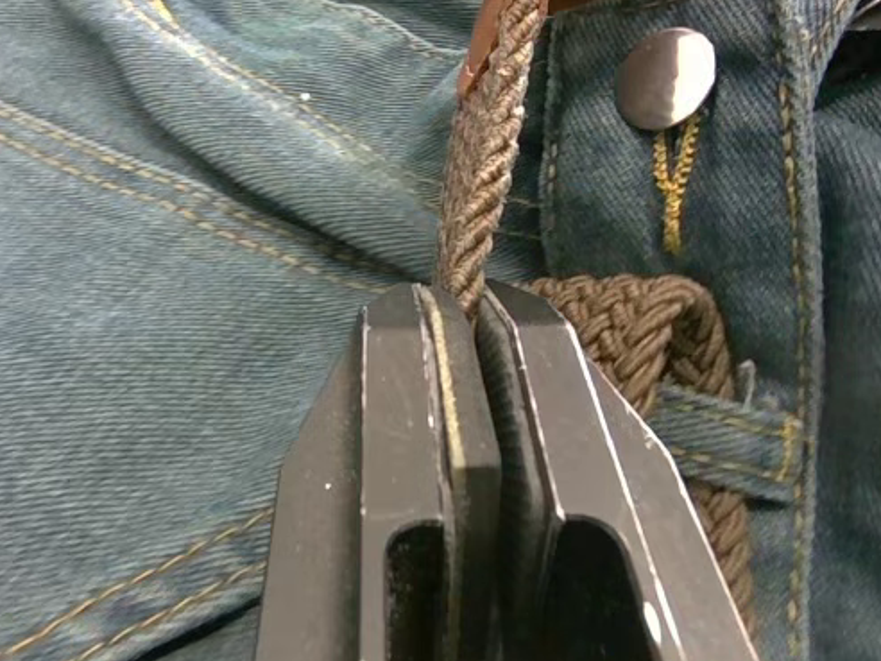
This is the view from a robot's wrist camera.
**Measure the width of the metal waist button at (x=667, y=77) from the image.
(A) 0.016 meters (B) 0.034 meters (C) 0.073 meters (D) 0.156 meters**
A

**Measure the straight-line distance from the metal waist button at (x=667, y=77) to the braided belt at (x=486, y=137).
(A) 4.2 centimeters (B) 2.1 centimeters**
A

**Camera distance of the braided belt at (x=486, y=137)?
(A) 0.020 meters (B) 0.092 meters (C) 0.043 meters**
B

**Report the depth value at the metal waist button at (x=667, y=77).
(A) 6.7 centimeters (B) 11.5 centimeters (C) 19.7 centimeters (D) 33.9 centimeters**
B

